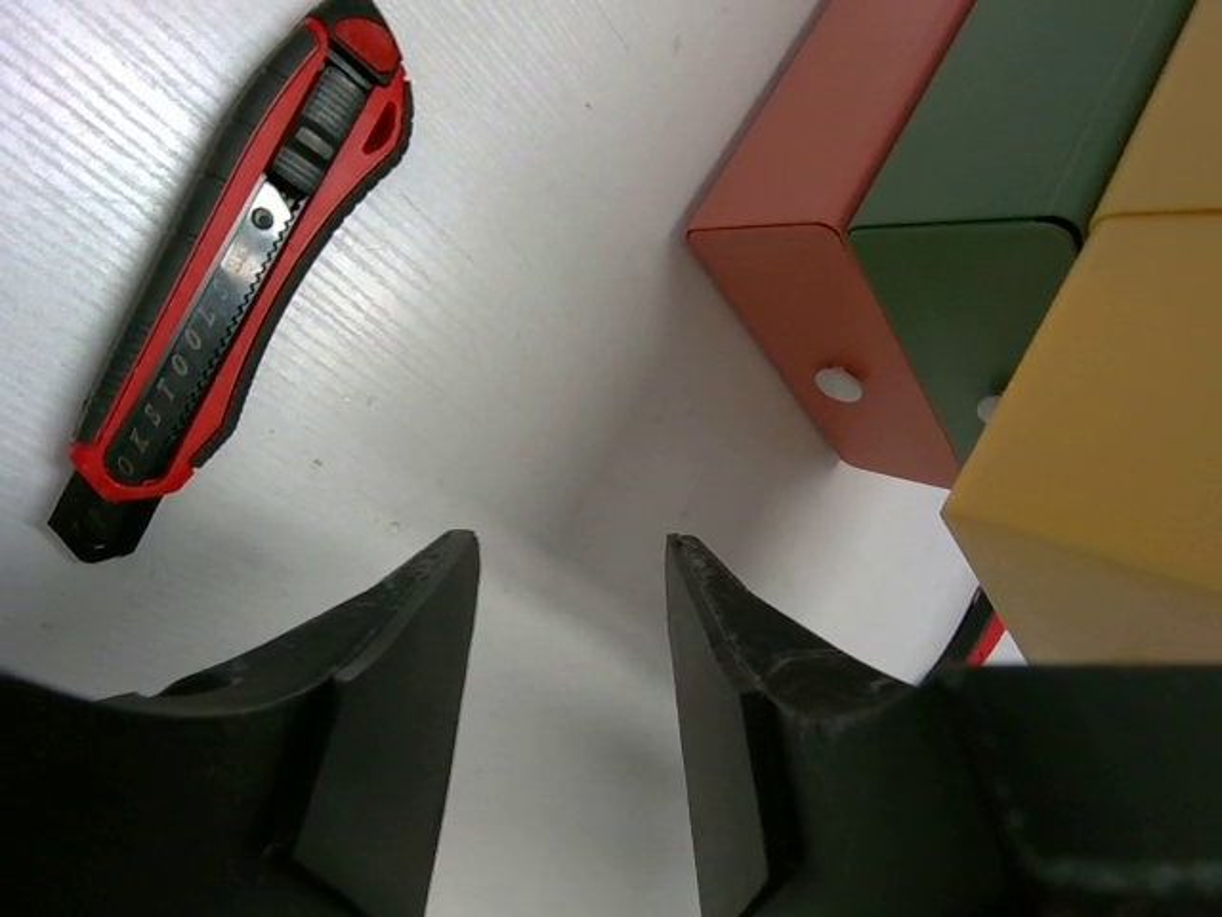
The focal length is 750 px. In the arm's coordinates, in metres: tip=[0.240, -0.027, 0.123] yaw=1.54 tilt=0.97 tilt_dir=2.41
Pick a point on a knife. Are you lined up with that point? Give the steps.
Knife: at (230, 287)
Spot straight below the gripper: (331, 467)
Offset right in the picture ≈ -0.031 m
Offset up in the picture ≈ 0.053 m
Picture right, in the arm's axes = (cos(yaw), sin(yaw)) = (cos(1.54), sin(1.54)) = (0.031, 1.000)
Picture up, in the arm's axes = (-sin(yaw), cos(yaw)) = (-1.000, 0.031)
Move = offset right × picture right + offset up × picture up = -0.031 × (0.031, 1.000) + 0.053 × (-1.000, 0.031) = (-0.054, -0.029) m
Target = tip + move = (0.240, -0.027) + (-0.054, -0.029) = (0.186, -0.056) m
Length of the move = √((-0.054)² + (-0.029)²) = 0.061 m
Lined up (within 0.02 m)? 0.061 ≥ 0.02, so no
